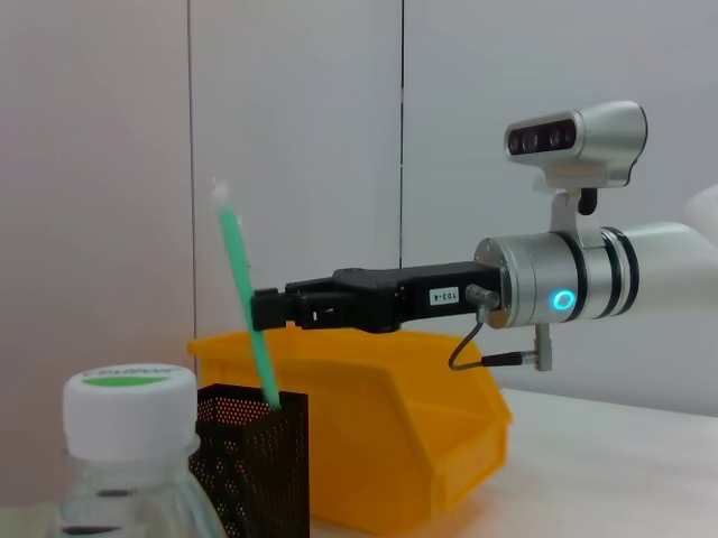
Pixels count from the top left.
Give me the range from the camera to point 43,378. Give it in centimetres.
Around 47.5 cm.
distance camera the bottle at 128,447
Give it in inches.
Around 6.4 in.
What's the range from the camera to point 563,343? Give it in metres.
Around 0.844 m.
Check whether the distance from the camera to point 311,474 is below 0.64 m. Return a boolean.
True
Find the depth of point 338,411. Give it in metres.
Around 0.462 m.
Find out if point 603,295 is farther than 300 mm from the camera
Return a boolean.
True
